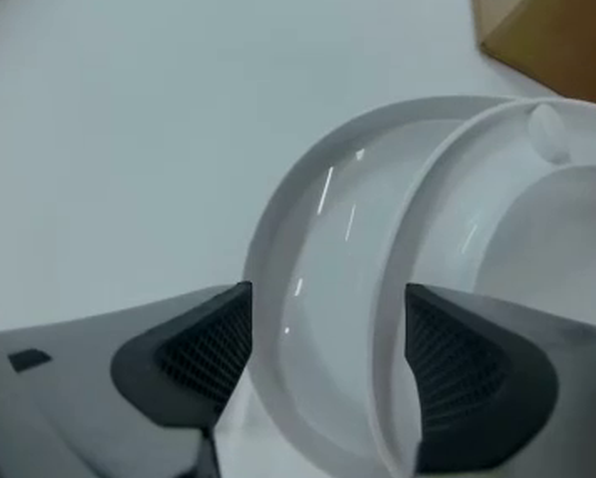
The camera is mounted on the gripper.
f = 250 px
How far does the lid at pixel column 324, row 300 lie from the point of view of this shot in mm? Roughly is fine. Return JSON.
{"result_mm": 218}
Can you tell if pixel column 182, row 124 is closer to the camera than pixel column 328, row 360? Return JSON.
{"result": false}
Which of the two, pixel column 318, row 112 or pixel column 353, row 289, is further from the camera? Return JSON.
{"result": "pixel column 318, row 112"}
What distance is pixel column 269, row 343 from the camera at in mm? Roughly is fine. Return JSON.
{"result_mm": 203}
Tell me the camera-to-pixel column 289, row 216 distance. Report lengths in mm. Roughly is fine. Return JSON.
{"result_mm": 215}
